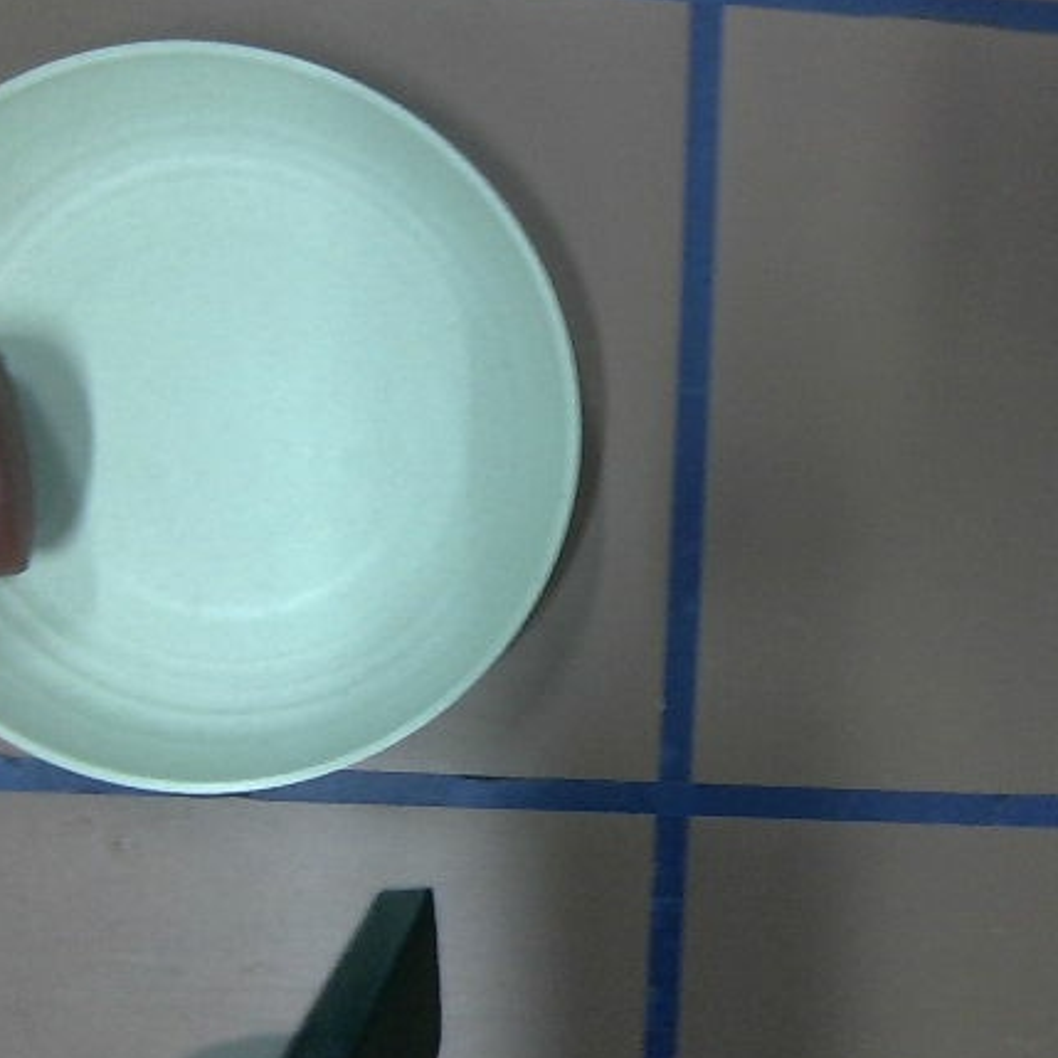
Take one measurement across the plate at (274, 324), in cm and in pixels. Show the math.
Physical span ≈ 20.2 cm
Edge pixels: (236, 48), (236, 790)
Apparent span = 790 - 48 = 742 px
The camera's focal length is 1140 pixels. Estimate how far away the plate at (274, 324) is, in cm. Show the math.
Distance = focal length × physical span / apparent span = 1140 × 20.2 / 742 = 31.0 cm
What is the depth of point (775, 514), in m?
0.342
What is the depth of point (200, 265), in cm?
32.3
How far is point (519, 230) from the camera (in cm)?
30.5
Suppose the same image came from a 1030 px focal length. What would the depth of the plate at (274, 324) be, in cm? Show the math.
Distance = focal length × physical span / apparent span = 1030 × 20.2 / 742 = 28.0 cm
